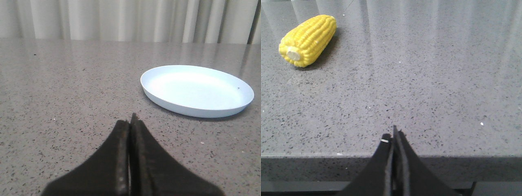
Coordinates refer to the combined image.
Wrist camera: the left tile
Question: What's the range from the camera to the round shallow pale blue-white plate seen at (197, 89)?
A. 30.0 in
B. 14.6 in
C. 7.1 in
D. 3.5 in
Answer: B

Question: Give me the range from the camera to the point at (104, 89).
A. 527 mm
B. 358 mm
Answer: B

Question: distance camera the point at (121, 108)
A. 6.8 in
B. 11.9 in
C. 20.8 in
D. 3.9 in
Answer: B

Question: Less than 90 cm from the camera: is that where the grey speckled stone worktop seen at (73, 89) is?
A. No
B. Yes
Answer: B

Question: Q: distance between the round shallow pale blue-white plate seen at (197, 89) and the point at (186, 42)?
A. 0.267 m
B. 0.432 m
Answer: B

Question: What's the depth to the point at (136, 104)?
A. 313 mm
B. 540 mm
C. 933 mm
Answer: A

